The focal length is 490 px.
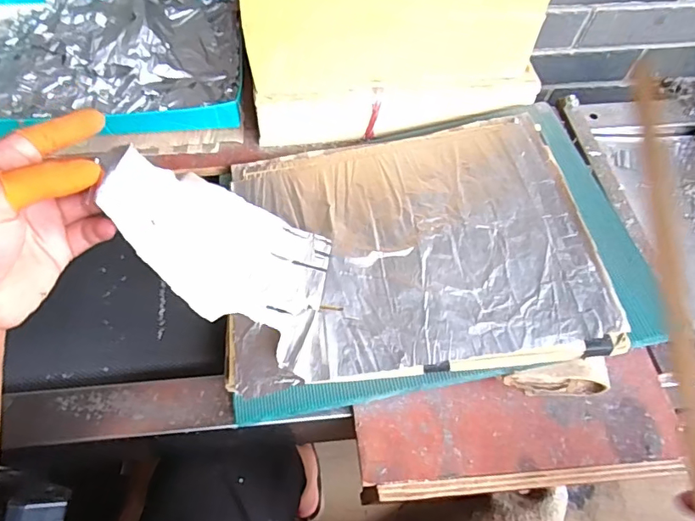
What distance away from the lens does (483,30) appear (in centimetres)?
42.7

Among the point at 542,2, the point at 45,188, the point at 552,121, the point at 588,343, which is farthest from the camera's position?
the point at 552,121

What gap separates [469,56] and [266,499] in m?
0.444

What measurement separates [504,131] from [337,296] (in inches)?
8.32

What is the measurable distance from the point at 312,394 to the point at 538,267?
0.615 feet

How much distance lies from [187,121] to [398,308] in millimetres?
288

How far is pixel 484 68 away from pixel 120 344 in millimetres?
402

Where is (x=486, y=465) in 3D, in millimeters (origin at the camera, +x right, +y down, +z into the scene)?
(97, 143, 349)

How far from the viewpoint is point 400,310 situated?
36.0 centimetres

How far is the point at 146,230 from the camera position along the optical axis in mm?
291

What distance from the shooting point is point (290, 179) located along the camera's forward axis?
0.438 meters

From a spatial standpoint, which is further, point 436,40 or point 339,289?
point 436,40

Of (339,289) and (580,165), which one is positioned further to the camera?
(580,165)

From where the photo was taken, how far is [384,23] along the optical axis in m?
0.418

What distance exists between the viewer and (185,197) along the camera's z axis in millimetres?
318

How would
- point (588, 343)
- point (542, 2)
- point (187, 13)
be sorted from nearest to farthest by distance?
1. point (588, 343)
2. point (542, 2)
3. point (187, 13)

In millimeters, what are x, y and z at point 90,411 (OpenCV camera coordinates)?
(-192, 113, 357)

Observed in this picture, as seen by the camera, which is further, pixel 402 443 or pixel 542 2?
pixel 542 2

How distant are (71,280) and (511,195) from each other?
0.382 metres

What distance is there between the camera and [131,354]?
15.80 inches

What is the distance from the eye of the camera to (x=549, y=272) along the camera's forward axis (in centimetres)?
36.4

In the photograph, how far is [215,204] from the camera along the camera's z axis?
0.337 meters

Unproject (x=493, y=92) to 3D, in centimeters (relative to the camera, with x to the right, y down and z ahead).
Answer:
(13.8, -16.0, 47.8)
